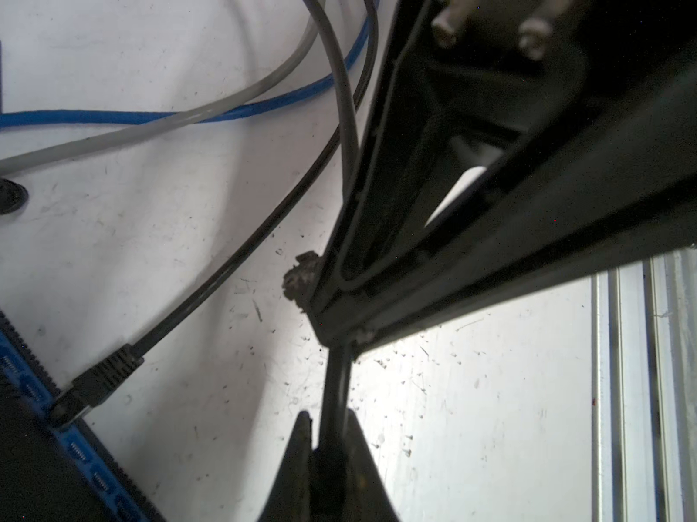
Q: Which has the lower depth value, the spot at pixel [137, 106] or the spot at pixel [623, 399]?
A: the spot at pixel [137, 106]
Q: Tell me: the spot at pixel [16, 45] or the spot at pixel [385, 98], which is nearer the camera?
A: the spot at pixel [385, 98]
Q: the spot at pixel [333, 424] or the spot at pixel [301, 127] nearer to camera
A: the spot at pixel [333, 424]
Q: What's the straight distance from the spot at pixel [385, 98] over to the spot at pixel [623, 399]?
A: 23.8 centimeters
